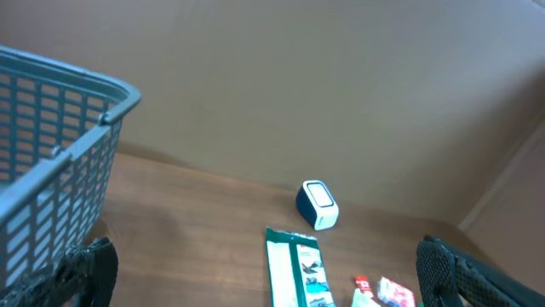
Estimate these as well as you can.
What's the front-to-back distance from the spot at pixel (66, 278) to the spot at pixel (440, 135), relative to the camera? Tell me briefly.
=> About 0.806 m.
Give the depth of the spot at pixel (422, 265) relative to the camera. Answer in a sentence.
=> I'd say 0.086 m.
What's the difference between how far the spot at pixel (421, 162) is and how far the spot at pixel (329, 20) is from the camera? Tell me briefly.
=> Roughly 0.249 m farther from the camera.
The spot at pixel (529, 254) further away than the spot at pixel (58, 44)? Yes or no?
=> yes
